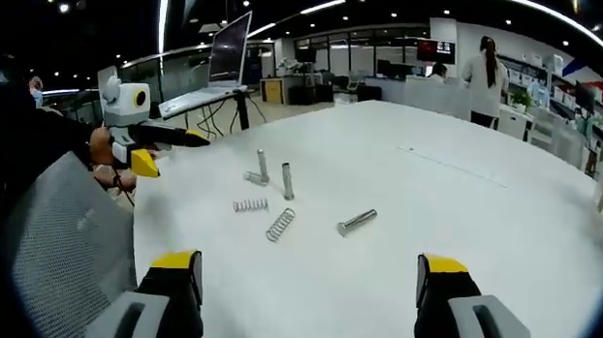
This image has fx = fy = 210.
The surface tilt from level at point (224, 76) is 79°.
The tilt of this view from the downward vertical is 63°.
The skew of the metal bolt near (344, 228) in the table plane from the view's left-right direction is 21°.
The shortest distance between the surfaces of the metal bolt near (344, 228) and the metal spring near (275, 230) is 0.064m.
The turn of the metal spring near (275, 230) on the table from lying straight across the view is 62°.
